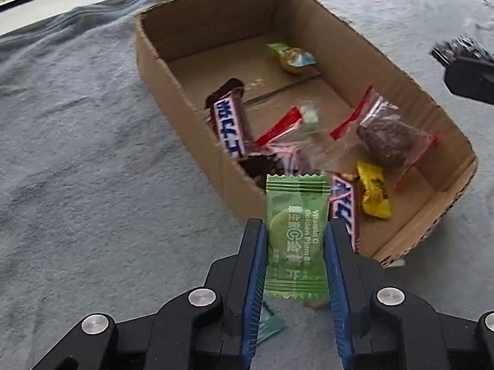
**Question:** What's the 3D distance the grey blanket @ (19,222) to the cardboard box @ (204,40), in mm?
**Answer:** 230 millimeters

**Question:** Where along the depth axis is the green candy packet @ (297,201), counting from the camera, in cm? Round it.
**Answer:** 12 centimeters

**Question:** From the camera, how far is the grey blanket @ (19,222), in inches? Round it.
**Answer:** 7 inches

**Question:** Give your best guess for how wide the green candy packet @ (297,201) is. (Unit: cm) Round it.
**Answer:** 2 centimeters

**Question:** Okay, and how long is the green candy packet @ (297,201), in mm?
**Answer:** 43 millimeters

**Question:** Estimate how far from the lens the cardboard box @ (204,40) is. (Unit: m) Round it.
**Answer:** 0.32 meters

